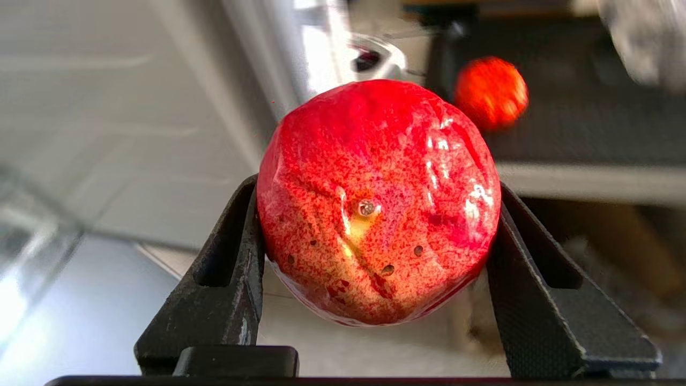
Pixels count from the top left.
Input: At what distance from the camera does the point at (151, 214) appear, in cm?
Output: Looks like 38.3 centimetres.
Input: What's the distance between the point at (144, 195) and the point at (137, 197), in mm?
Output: It's about 15 millimetres.
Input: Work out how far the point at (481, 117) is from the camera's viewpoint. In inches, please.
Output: Estimated at 16.2 inches.
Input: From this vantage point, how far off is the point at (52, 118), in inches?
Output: The point at (52, 118) sits about 11.4 inches away.
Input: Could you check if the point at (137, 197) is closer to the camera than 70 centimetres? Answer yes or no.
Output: yes
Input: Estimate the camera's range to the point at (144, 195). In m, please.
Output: The camera is 0.352 metres from the point at (144, 195).
